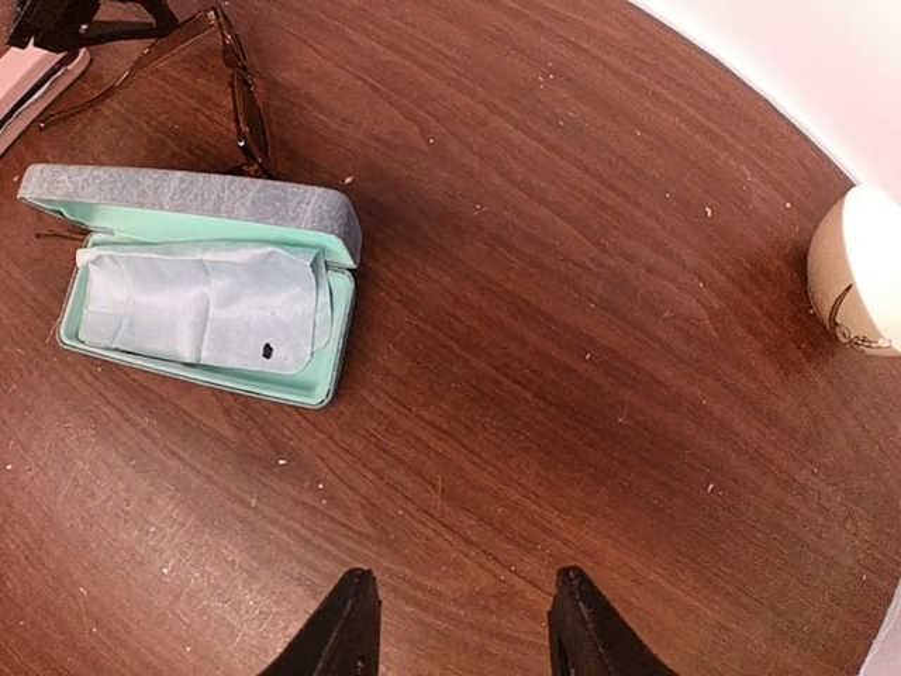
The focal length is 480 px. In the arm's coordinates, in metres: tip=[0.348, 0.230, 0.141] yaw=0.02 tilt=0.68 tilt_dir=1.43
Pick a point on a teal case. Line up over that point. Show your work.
Teal case: pixel (127, 204)
Going straight down, the gripper lands at: (430, 519)
Error right in the picture ≈ -0.122 m
Error up in the picture ≈ 0.116 m
Picture right, in the arm's axes = (cos(yaw), sin(yaw)) = (cos(0.02), sin(0.02)) = (1.000, 0.020)
Picture up, in the arm's axes = (-sin(yaw), cos(yaw)) = (-0.020, 1.000)
Move = error right × picture right + error up × picture up = -0.122 × (1.000, 0.020) + 0.116 × (-0.020, 1.000) = (-0.124, 0.114) m
Goal = tip + move = (0.348, 0.230) + (-0.124, 0.114) = (0.224, 0.344) m
Length of the move = √((-0.124)² + 0.114²) = 0.168 m
Lined up to begin with (within 0.02 m)? 0.168 ≥ 0.02, so no
